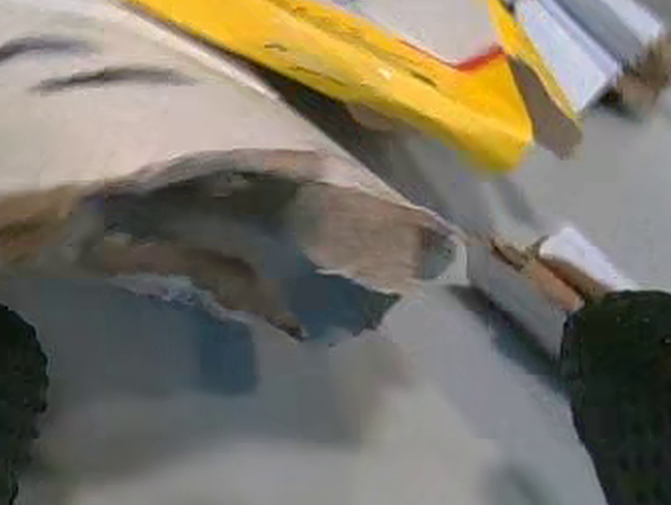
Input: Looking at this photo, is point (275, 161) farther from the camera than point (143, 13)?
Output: no
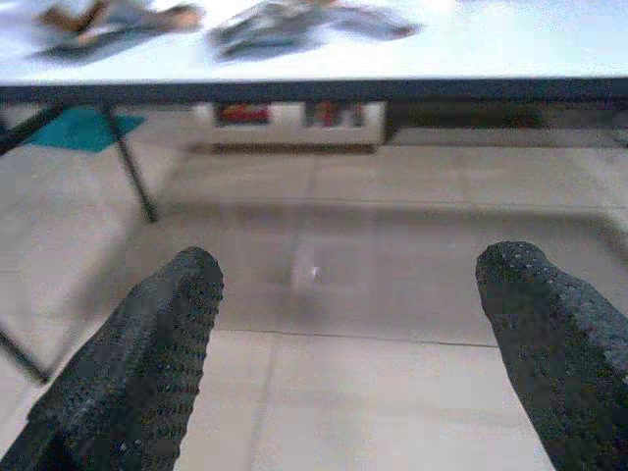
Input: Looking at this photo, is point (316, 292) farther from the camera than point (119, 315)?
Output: yes
